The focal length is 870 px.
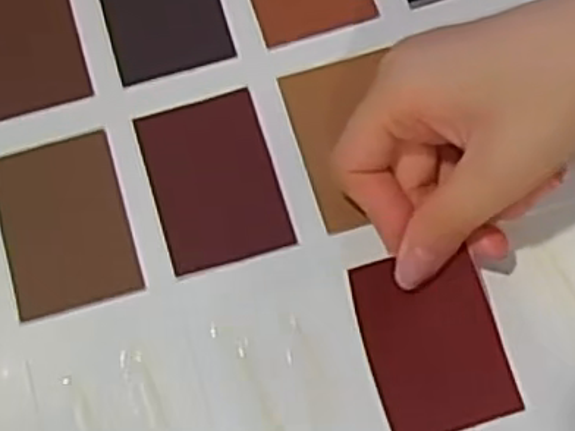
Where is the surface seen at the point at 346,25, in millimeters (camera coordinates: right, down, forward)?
(24, -77, 357)

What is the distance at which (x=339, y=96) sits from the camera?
0.347 m

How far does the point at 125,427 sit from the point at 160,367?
0.025 m

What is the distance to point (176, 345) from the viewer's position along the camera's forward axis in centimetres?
31.6

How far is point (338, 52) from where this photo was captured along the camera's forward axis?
353mm

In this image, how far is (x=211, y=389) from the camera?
31.2 centimetres

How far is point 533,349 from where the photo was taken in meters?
0.317

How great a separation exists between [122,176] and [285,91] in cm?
7.3

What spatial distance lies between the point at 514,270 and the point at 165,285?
0.130 metres

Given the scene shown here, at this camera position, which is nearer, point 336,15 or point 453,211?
point 453,211

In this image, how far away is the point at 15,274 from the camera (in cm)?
32.4

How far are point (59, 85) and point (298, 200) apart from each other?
0.108 metres

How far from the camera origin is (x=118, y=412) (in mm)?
309

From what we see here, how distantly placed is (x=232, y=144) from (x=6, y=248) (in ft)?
0.316

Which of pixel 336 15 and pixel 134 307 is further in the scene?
pixel 336 15

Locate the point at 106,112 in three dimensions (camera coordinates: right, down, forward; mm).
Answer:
(-72, -41, 343)

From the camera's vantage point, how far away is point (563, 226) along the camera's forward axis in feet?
1.092

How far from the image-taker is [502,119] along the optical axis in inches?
11.21

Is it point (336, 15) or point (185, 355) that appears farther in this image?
point (336, 15)

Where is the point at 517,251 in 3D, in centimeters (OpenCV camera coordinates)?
(8.6, 1.4, 32.9)

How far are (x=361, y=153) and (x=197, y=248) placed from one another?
0.240 feet
